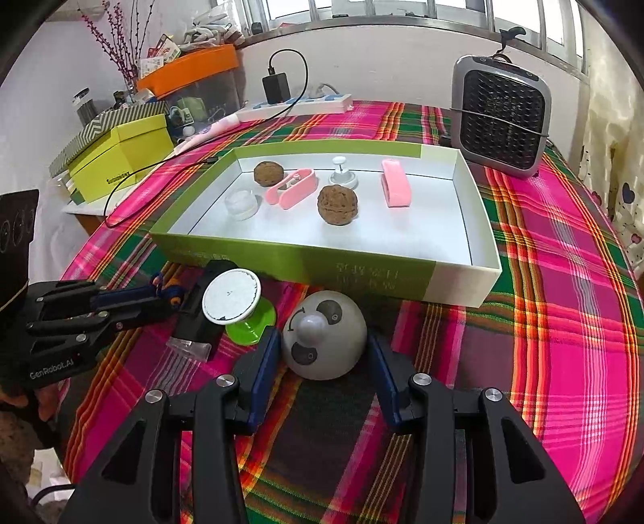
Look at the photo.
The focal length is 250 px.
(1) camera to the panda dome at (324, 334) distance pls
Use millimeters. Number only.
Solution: 108
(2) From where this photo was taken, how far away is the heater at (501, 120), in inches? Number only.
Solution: 6.6
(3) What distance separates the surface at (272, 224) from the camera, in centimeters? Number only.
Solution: 19.8
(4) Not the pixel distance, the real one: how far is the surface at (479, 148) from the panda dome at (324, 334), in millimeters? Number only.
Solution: 257
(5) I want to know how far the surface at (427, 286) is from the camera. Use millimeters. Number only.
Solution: 121
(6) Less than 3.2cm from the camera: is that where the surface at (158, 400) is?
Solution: Nope
